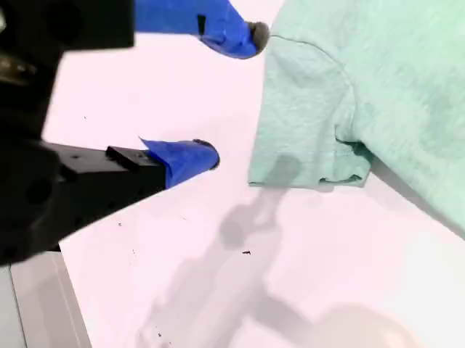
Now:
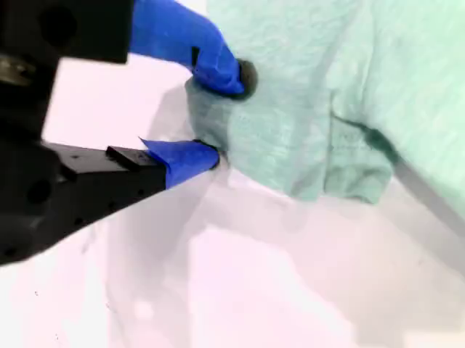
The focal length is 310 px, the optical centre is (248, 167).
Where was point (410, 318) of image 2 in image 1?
[366, 196]
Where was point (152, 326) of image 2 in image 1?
[201, 248]
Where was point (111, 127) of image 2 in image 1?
[193, 123]
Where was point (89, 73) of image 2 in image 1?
[184, 94]
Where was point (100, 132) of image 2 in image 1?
[184, 127]
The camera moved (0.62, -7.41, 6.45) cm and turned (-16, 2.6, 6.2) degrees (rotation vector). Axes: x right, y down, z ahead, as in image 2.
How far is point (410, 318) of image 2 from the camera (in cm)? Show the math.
In image 1: (366, 196)
Lens distortion: too large to triangulate
Estimated depth ≈ 8.1 cm
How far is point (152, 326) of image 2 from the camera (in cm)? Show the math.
In image 1: (201, 248)
Lens distortion: too large to triangulate
Estimated depth ≈ 14.0 cm
